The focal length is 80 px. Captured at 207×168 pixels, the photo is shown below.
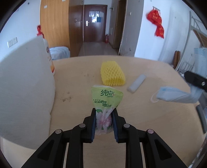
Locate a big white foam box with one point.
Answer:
(26, 90)

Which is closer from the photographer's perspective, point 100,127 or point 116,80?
point 100,127

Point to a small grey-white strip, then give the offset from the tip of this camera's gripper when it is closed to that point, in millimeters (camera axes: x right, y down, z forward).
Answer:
(136, 83), offset (104, -56, 110)

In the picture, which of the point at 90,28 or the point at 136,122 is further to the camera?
the point at 90,28

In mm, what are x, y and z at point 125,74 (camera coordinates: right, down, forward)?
(80, -56, 278)

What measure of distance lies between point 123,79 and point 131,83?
4.3 centimetres

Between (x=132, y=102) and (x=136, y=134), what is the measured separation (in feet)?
0.460

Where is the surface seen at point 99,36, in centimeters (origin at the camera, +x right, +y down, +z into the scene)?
(-19.5, -251.1, 315.7)

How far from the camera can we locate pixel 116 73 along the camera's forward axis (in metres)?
0.233

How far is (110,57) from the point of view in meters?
0.366

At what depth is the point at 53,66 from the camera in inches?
9.97

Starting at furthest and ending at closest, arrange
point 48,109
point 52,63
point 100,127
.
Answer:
point 52,63
point 48,109
point 100,127

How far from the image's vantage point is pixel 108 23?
2.677 metres

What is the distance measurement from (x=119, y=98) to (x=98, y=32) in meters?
3.922

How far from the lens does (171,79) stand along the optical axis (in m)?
0.300

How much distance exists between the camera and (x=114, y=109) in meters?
0.111

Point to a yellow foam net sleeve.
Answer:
(112, 73)

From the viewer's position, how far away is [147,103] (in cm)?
19.5

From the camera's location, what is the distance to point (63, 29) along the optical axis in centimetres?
94.9

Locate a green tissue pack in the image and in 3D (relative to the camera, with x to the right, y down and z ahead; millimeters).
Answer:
(106, 103), at (3, 19, 110)

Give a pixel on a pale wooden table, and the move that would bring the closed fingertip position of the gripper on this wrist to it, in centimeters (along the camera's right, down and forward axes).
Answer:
(148,116), offset (11.1, 3.1, 3.7)

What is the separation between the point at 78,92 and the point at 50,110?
0.293ft
